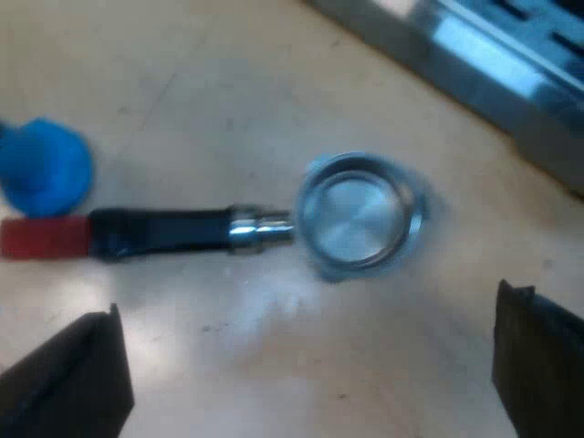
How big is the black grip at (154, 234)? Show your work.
Physical size ≈ 6.7 cm
Edge pixels: (91, 234), (228, 234)
Size in pixels = 228 - 91 = 137 px
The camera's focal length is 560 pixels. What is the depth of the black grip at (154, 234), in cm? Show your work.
Distance = focal length * physical size / size in pixels = 560 * 6.7 / 137 = 27.4 cm
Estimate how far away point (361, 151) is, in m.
0.30
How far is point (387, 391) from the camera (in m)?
0.29
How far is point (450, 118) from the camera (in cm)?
30.0
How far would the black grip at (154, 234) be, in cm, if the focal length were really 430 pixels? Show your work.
Distance = focal length * physical size / size in pixels = 430 * 6.7 / 137 = 21.0 cm
